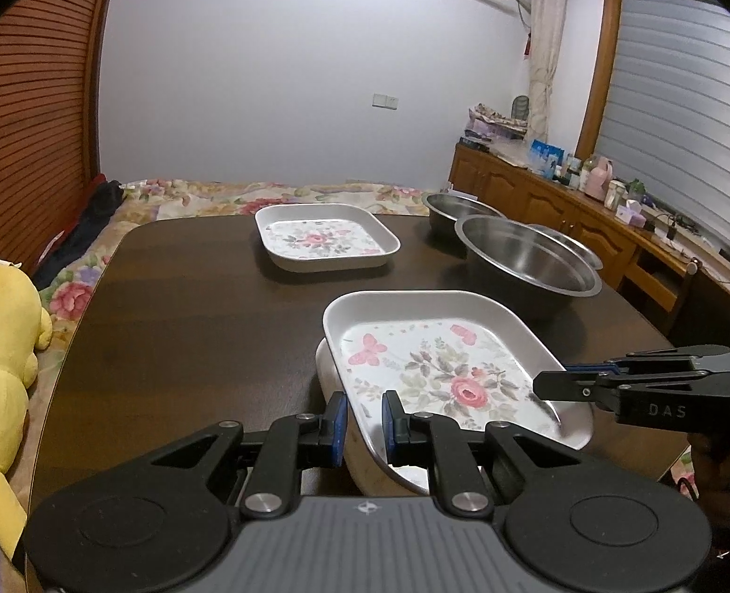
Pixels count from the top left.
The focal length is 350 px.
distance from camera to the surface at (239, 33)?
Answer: 60.7 in.
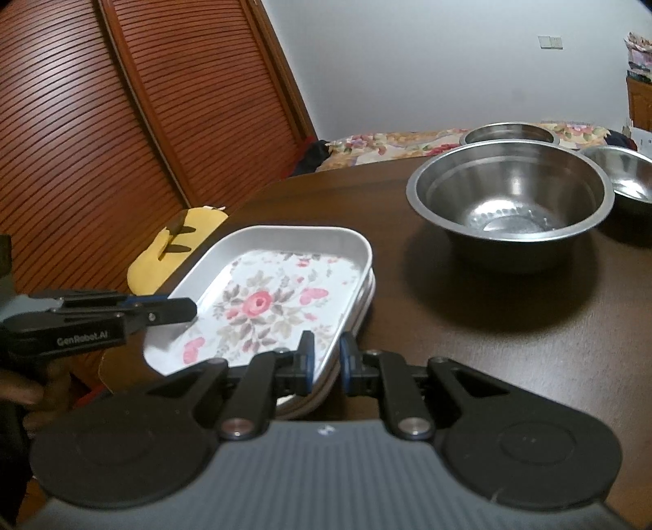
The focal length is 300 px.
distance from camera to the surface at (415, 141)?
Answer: 53.0 in.
